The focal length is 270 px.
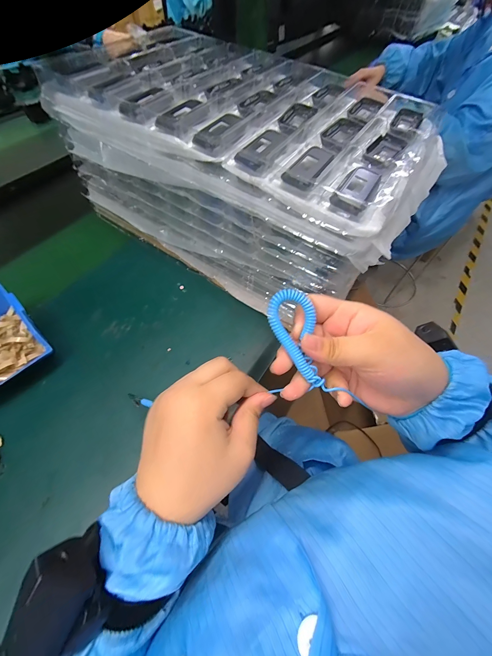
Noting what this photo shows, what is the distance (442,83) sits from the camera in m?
0.88

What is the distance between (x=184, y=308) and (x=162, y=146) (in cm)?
22.4

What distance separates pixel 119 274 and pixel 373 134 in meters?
0.44

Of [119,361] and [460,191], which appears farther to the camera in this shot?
[460,191]

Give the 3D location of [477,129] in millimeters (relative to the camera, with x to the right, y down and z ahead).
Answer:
(574, -492, 674)

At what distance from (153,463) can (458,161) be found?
0.98 m

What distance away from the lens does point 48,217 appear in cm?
67.3

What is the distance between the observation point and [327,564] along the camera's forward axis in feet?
0.58

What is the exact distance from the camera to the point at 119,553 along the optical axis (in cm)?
16.9

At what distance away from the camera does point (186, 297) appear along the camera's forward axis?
0.46 m

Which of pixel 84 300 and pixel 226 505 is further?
pixel 84 300

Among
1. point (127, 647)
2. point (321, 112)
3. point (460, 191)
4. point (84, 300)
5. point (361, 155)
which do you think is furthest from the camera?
point (460, 191)

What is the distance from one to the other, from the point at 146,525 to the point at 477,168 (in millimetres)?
1046

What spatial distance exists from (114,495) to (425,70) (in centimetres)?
133.8

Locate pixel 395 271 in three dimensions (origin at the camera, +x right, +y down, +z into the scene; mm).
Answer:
(748, -283, 1366)

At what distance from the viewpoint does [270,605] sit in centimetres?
16.5

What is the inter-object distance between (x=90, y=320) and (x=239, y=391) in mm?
319

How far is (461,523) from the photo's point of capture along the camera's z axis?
6.64 inches

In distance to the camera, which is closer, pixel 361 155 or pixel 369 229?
pixel 369 229

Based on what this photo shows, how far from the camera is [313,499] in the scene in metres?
0.22

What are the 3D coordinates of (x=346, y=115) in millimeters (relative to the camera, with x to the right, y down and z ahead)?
(141, -298, 381)

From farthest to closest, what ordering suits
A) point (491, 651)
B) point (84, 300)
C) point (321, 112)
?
point (84, 300) > point (321, 112) > point (491, 651)

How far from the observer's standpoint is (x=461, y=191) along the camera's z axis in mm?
820
